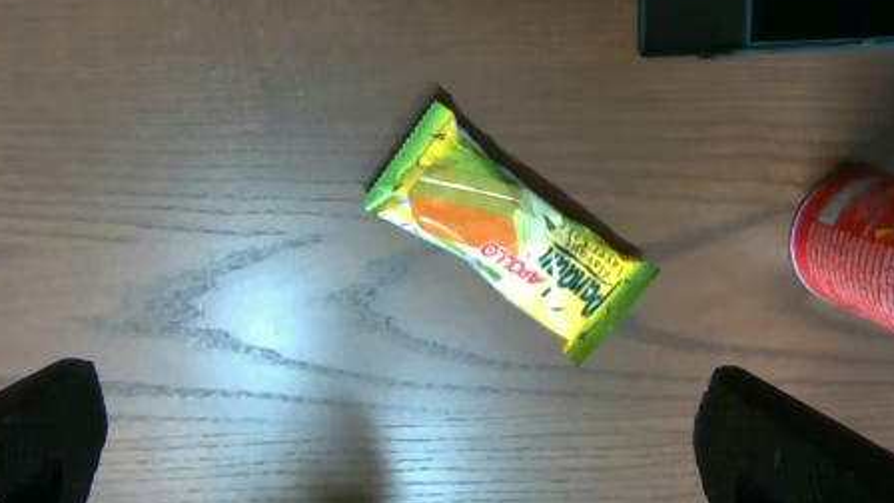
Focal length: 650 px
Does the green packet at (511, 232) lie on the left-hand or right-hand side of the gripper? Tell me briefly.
Relative to my fingers, the green packet at (511, 232) is on my right.
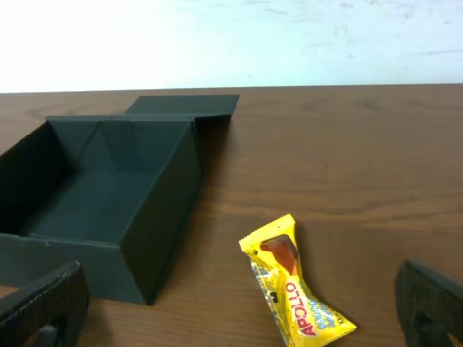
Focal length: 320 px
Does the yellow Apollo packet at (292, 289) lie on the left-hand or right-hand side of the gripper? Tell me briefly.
Relative to my fingers, the yellow Apollo packet at (292, 289) is on my right.
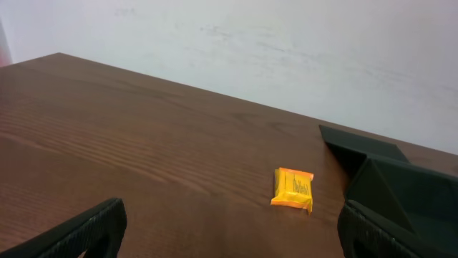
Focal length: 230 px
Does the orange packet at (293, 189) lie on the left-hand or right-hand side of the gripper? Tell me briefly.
Relative to my fingers, the orange packet at (293, 189) is on my right.
